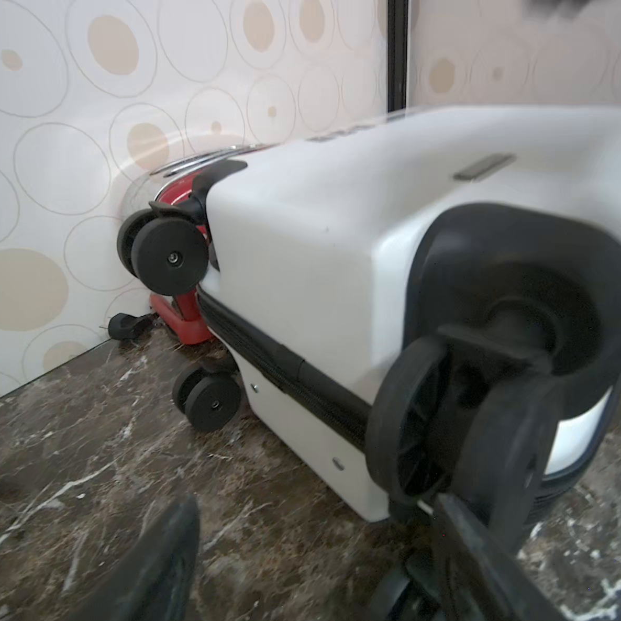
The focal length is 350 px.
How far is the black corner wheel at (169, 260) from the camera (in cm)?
24.8
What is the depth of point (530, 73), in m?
0.601
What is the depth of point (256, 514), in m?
0.292
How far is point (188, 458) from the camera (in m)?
0.342
